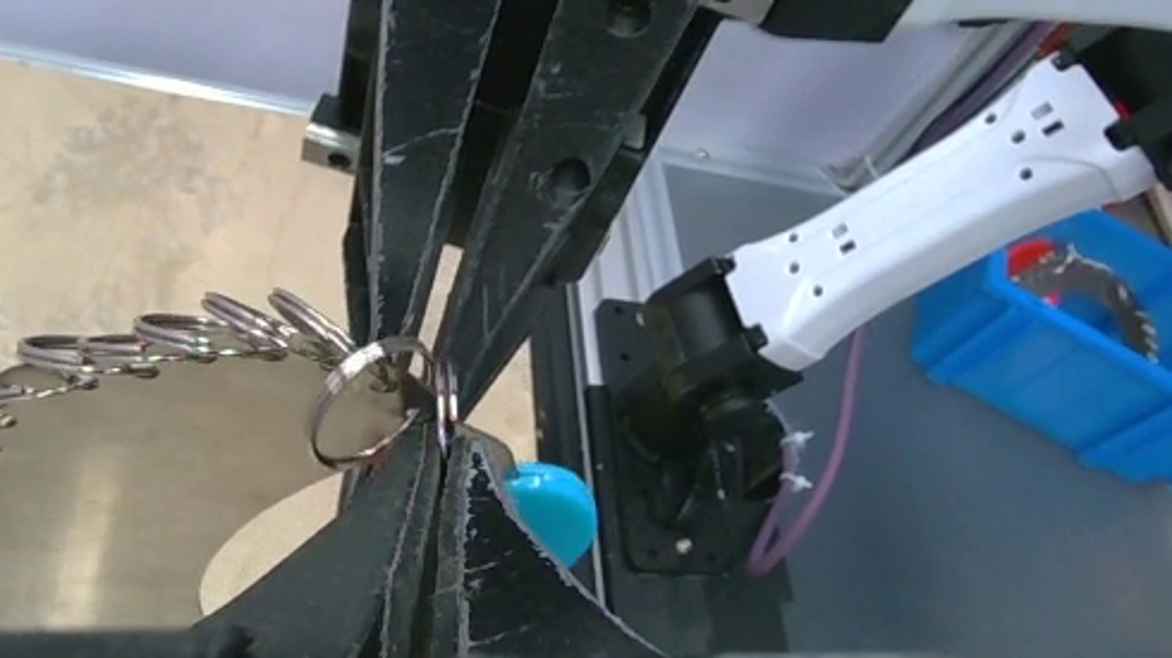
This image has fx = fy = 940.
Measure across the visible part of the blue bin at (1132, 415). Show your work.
Actual size ≈ 18.1 cm
Edges: (1045, 431), (1149, 237)
Size in the image = √((1149 − 1045)² + (431 − 237)²) = 220 px
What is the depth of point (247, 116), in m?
0.69
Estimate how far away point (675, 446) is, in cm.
59.7
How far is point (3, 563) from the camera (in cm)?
17.7
